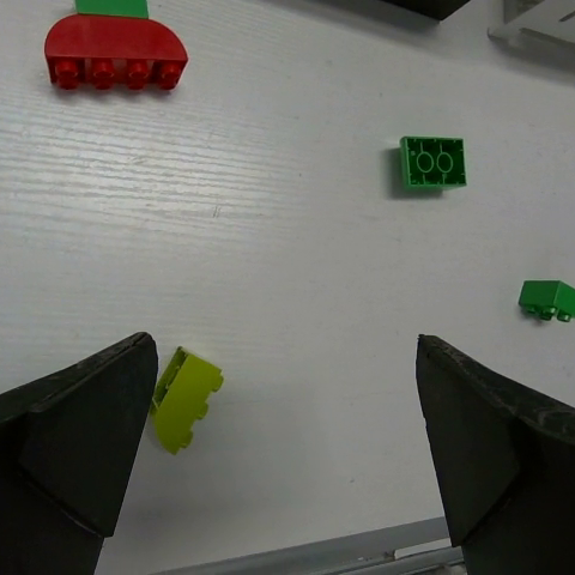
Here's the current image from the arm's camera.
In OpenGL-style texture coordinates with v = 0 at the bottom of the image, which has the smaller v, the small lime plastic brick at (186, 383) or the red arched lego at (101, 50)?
the small lime plastic brick
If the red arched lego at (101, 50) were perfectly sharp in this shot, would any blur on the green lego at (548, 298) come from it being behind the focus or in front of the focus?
behind the focus
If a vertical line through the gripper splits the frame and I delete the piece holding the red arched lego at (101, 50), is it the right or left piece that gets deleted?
left
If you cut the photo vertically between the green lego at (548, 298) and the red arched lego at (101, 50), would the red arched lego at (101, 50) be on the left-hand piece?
yes
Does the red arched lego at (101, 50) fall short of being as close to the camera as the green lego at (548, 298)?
no
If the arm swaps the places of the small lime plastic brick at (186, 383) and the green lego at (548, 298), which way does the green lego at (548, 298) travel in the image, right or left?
left
